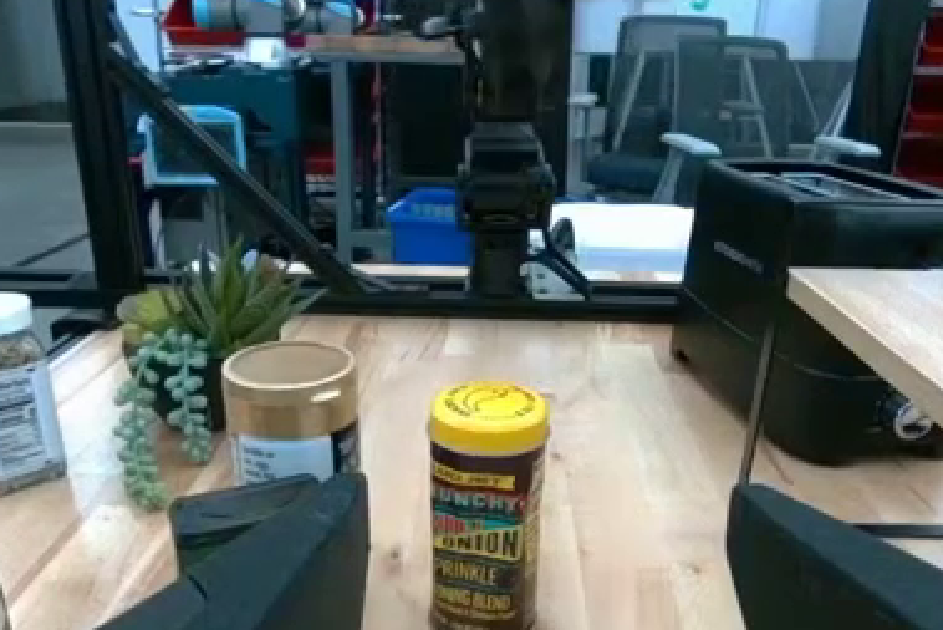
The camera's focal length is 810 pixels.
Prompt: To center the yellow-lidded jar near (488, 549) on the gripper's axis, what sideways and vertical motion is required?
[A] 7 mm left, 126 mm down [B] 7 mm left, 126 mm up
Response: A

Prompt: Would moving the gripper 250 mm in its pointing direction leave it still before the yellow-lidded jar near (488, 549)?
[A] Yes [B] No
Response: B

